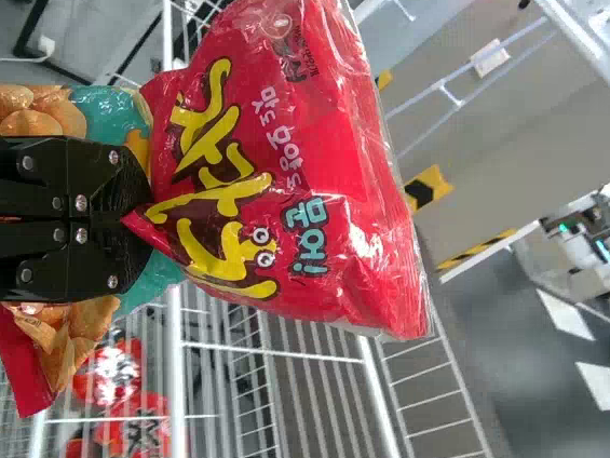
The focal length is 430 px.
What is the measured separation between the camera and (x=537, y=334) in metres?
4.705

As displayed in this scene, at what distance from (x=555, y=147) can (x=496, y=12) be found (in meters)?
0.595

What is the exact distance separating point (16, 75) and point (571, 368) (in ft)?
18.654

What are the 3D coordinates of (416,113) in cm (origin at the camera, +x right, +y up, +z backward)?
(47.8, 49.7, -182.5)

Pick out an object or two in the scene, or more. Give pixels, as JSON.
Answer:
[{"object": "bag", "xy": [303, 153]}]

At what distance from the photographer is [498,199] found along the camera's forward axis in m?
1.854

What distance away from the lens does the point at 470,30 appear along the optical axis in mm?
1747

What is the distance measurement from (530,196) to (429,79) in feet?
2.241

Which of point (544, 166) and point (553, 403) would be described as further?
point (553, 403)

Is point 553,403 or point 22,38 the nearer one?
point 22,38

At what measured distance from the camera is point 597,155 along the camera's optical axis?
1.705m

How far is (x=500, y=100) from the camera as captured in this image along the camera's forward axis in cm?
156.0

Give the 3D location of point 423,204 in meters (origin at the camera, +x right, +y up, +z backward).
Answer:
(0.486, 0.101, -1.751)

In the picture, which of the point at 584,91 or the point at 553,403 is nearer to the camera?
the point at 584,91

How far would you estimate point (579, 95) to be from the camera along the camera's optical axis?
4.560 feet

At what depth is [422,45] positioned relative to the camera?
6.286 ft

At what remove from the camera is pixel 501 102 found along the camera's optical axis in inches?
61.23

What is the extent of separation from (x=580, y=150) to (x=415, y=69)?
75.2 centimetres
